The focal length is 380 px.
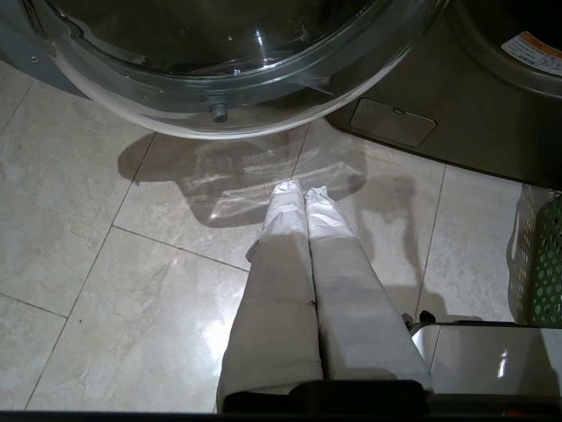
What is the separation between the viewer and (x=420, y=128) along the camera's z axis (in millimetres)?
823

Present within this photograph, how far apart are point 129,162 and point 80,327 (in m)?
0.382

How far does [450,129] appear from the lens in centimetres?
79.6

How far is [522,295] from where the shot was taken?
0.831 metres

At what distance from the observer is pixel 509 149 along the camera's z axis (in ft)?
2.647

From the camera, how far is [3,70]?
94.5 cm

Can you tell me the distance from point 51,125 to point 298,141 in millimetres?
605

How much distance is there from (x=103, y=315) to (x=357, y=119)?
2.289 ft

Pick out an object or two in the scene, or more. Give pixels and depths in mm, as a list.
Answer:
- tiled floor (40, 245): 812 mm

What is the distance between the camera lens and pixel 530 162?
83.3 centimetres

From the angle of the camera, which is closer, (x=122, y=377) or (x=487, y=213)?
(x=122, y=377)

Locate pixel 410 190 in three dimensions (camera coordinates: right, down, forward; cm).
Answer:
(30.2, -4.7, 90.1)

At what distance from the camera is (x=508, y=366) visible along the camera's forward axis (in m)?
0.534

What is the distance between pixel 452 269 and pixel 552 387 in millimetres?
338

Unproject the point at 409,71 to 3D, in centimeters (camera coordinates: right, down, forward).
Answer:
(22.9, -24.9, 68.7)

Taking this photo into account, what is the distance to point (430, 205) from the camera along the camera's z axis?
2.926ft
